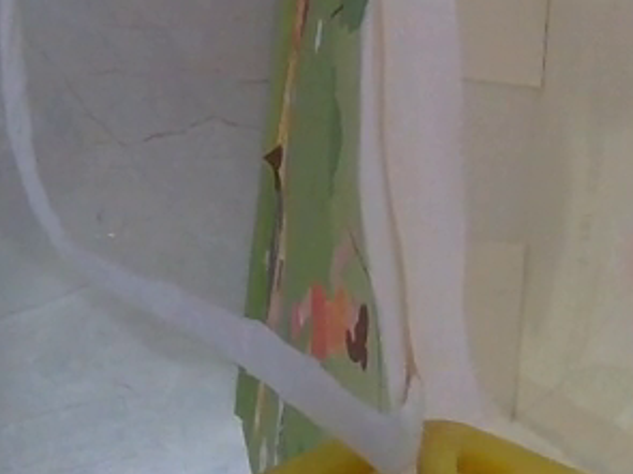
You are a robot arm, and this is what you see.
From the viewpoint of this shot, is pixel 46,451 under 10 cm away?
No
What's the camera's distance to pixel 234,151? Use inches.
12.7 in
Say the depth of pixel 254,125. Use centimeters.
32.4 cm
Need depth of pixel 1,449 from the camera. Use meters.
0.322 m
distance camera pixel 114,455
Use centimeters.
32.8 cm
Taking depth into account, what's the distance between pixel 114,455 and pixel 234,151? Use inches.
4.7 in
